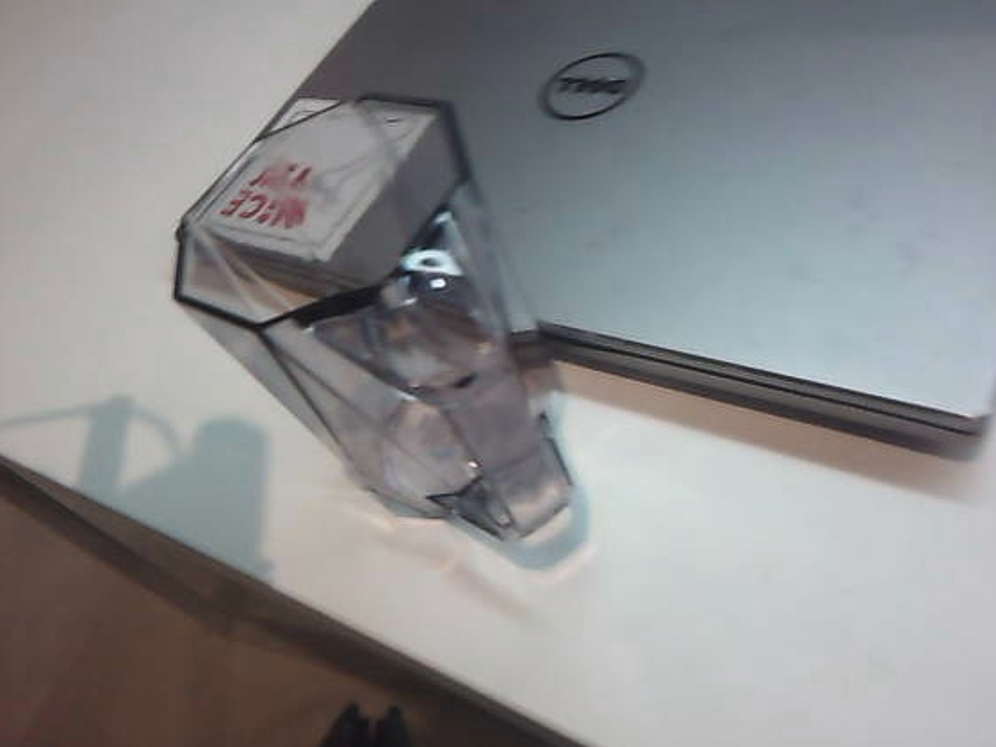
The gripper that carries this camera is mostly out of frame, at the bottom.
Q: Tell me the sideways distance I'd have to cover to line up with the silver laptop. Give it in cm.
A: 9.9 cm right.
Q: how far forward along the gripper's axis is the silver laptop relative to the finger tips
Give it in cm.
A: 19.8 cm.
